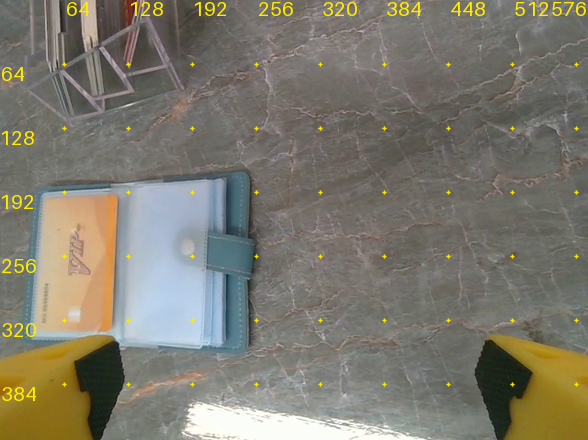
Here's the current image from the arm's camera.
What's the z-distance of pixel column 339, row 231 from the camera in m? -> 0.197
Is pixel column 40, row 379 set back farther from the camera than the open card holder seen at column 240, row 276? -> no
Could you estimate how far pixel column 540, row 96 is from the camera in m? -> 0.178
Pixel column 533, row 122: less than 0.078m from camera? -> no
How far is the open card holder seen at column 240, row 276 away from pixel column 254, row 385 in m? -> 0.062
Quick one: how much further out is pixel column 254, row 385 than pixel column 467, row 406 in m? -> 0.029
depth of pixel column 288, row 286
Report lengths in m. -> 0.201
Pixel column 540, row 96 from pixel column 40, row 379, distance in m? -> 0.222
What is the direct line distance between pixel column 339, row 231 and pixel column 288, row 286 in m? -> 0.042
